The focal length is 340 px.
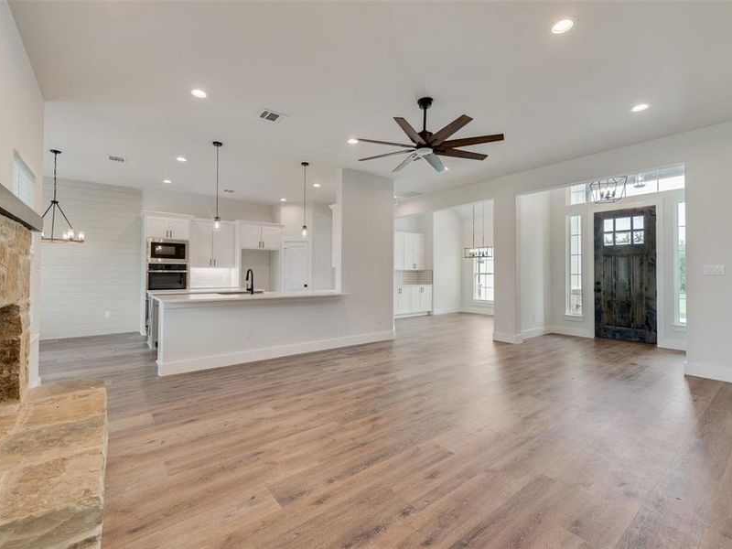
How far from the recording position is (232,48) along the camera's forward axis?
8.38 ft

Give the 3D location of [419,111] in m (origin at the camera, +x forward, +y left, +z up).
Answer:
(3.54, -0.55, 1.70)

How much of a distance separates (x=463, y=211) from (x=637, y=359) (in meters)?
6.68

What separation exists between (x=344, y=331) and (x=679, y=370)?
451cm

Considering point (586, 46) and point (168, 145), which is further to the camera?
point (168, 145)

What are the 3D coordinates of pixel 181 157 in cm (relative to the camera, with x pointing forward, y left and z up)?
(505, 276, 175)

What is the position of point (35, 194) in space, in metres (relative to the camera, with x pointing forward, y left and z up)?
(3.12, 3.08, 0.74)

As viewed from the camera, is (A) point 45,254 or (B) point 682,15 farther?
(A) point 45,254

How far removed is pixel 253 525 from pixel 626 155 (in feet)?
18.8

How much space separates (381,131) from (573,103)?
1985mm

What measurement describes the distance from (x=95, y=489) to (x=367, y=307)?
15.6 feet

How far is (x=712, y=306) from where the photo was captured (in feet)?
13.1

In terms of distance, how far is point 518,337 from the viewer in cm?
596

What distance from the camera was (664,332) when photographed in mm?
5690

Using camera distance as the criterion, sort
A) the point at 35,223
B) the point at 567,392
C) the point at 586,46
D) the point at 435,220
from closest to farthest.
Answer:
1. the point at 35,223
2. the point at 586,46
3. the point at 567,392
4. the point at 435,220

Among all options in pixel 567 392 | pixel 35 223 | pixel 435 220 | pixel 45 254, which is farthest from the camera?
pixel 435 220

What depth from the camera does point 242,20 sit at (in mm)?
2272

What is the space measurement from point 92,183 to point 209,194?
204 centimetres

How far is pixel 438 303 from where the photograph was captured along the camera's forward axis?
10360mm

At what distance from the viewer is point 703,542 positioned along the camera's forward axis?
5.26ft

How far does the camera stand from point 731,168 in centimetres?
386

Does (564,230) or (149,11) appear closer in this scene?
(149,11)

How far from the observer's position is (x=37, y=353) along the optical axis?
3.20m
